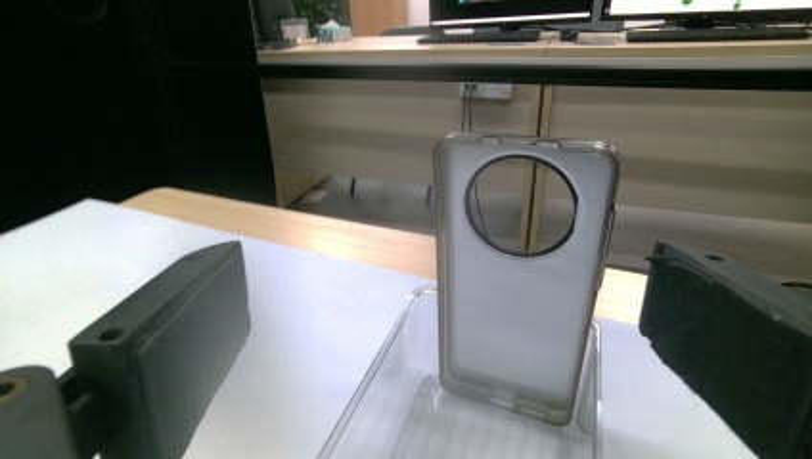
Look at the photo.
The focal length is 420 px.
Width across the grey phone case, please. About 3.1 in.
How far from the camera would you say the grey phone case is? About 8.5 in.
